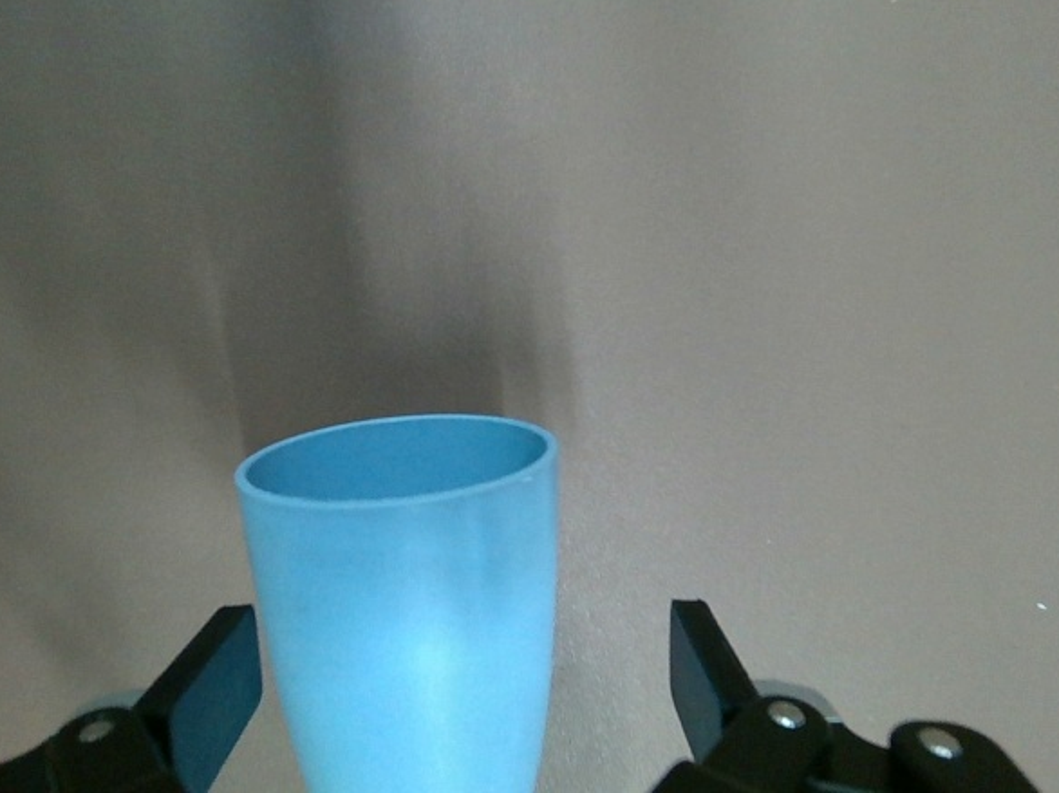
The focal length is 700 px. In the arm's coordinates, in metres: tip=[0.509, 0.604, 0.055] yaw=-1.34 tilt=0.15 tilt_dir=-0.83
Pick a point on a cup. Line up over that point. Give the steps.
Cup: pixel (402, 531)
Going straight down, the gripper lands at: (466, 616)
Error right in the image: about -0.014 m
Error up in the image: about 0.028 m
Image right, in the arm's axes = (cos(yaw), sin(yaw)) = (cos(-1.34), sin(-1.34)) = (0.229, -0.973)
Image up, in the arm's axes = (-sin(yaw), cos(yaw)) = (0.973, 0.229)
Move = error right * image right + error up * image up = -0.014 * (0.229, -0.973) + 0.028 * (0.973, 0.229) = (0.024, 0.020) m
Goal = tip + move = (0.509, 0.604) + (0.024, 0.020) = (0.533, 0.624) m
Length of the move = sqrt(0.024^2 + 0.020^2) = 0.031 m
Lined up to begin with (within 0.02 m)? 0.031 >= 0.02, so no
